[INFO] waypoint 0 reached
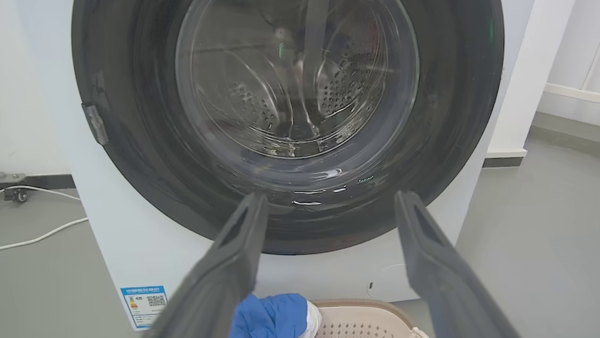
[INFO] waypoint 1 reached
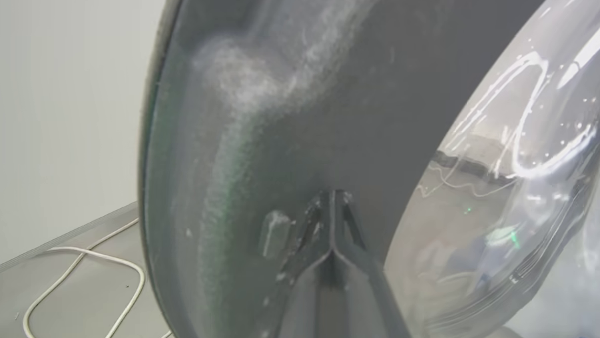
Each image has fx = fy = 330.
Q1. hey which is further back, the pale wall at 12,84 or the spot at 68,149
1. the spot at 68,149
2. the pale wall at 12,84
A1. 1.

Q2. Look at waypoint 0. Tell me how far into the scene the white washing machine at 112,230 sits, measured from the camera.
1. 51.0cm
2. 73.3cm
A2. 1.

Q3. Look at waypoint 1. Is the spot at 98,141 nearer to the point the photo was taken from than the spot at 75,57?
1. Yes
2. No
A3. 2.

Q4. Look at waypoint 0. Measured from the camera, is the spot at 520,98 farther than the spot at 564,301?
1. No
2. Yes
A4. 2.

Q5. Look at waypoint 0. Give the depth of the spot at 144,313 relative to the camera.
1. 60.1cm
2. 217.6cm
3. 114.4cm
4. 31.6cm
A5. 1.

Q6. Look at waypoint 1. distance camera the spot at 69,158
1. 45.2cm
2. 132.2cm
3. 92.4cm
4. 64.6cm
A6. 4.

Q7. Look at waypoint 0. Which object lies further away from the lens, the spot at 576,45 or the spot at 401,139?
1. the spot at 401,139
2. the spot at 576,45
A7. 2.

